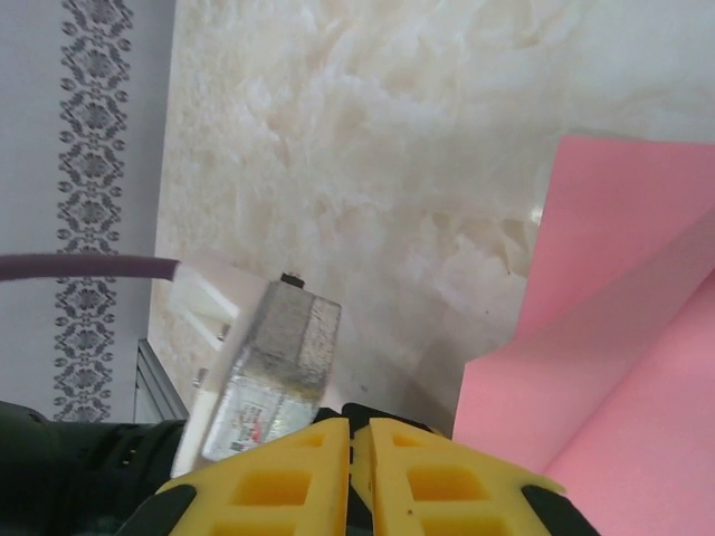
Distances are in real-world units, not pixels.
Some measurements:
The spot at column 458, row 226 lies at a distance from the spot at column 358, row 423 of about 9.1 cm.
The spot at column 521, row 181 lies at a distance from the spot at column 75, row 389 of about 65.6 cm.
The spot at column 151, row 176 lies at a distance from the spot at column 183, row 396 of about 28.2 cm.
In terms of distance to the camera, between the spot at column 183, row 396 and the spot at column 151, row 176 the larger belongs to the spot at column 151, row 176.
